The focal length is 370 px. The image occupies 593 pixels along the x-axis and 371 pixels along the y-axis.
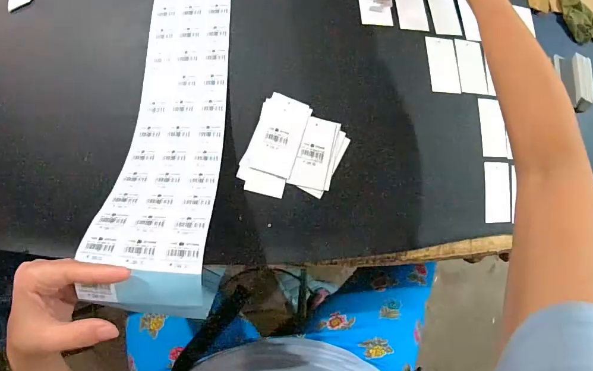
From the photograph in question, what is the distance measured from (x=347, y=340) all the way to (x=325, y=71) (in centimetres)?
34.5

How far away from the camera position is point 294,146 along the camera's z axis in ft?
1.247

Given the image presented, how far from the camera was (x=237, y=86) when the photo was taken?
0.383 meters

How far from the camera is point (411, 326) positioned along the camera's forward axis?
1.637 feet

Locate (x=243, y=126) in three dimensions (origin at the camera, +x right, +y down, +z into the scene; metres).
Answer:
(-0.056, -0.062, 0.380)

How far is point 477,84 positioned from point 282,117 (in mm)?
256

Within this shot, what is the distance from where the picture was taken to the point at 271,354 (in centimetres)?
40.6

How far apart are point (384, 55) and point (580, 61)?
32.5 centimetres

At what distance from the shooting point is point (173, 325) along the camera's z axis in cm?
44.7

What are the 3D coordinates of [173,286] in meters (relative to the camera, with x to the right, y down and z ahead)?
(-0.083, 0.071, 0.235)

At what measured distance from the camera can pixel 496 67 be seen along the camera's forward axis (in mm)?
299

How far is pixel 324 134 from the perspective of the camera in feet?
1.261

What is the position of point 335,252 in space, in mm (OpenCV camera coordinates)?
(42, 71, 385)

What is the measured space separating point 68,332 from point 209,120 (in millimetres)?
247

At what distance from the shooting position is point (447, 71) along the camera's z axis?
0.408m

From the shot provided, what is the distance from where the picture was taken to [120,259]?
23.1cm
